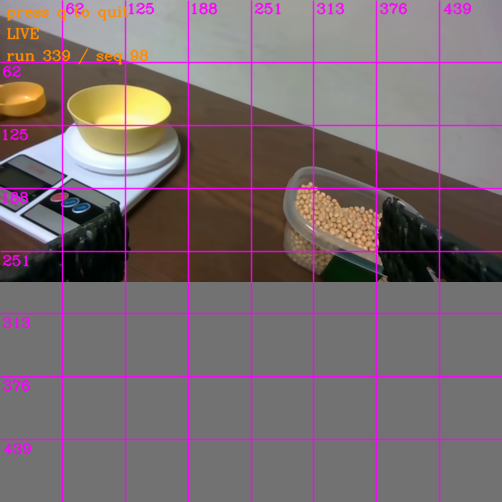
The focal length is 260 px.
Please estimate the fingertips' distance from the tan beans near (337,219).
0.205 metres
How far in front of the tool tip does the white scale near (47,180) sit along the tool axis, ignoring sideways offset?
0.158 metres
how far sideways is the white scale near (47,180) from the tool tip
Left 0.221 metres
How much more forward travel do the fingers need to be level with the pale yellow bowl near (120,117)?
0.262 metres
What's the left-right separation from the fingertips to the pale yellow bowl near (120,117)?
Left 0.181 metres
